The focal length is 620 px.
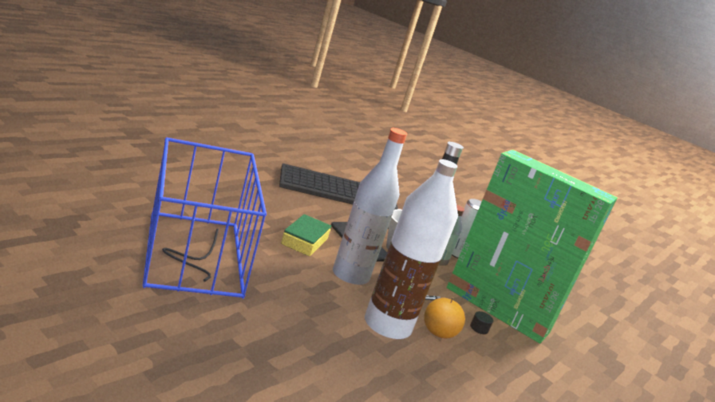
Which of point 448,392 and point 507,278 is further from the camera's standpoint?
point 507,278

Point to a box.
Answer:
(529, 243)

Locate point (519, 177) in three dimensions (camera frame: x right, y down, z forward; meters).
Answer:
(0.298, -0.043, 1.146)

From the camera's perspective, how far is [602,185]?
2392 mm

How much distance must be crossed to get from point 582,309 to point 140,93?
52.20 inches

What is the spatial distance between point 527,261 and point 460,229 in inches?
7.97

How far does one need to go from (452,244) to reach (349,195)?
12.05 inches

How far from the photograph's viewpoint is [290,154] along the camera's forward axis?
67.32 inches

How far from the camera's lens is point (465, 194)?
72.26 inches

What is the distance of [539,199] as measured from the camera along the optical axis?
113.1cm

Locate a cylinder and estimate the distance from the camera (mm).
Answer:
(481, 322), 1141 mm

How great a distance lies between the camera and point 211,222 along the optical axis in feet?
4.028

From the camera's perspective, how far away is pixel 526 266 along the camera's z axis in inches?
45.98

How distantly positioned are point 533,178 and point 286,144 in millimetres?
835

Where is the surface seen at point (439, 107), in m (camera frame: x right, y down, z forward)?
(0.370, -0.424, 2.807)

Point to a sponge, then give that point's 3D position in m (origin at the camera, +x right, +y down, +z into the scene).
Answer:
(306, 234), at (-0.102, 0.067, 1.231)

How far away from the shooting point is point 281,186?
148.4cm

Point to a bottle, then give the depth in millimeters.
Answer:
(413, 254), 992 millimeters

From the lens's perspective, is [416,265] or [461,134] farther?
[461,134]

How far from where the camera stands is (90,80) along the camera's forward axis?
177.7 centimetres

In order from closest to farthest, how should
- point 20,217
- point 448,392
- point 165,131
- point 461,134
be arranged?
1. point 448,392
2. point 20,217
3. point 165,131
4. point 461,134
